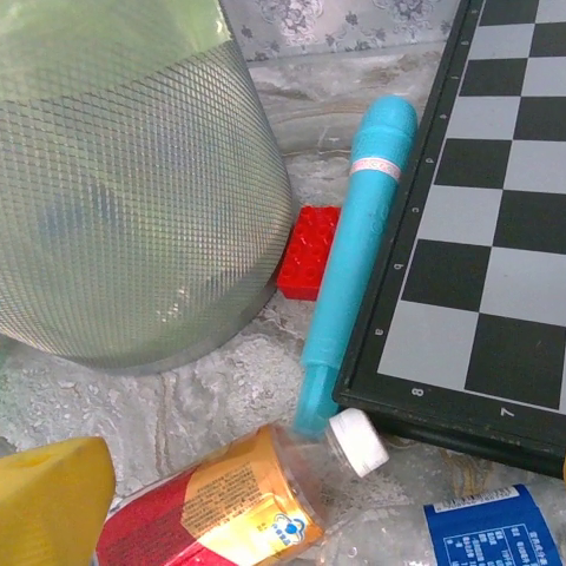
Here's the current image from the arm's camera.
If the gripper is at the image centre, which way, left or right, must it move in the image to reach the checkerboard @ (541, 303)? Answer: right
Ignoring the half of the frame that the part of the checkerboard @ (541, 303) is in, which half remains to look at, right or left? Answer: left
